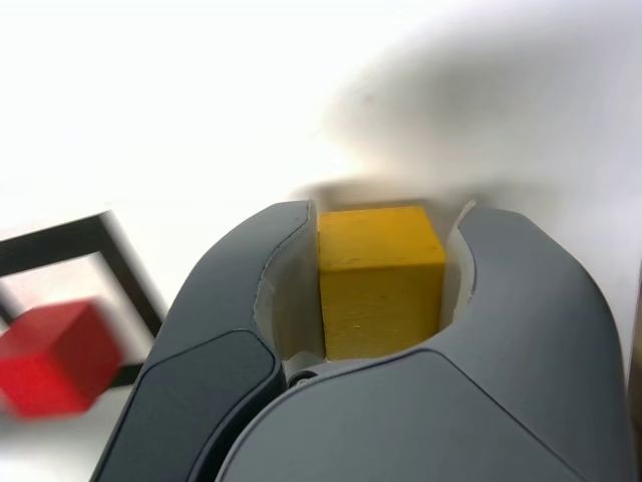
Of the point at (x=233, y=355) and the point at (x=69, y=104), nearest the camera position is the point at (x=233, y=355).
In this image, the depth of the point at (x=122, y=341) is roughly 219 mm.
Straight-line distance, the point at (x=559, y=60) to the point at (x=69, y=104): 191 mm.
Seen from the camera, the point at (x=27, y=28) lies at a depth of 147 mm.
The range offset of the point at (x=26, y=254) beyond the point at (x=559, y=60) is 53 mm.
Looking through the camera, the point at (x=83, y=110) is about 160 mm away.
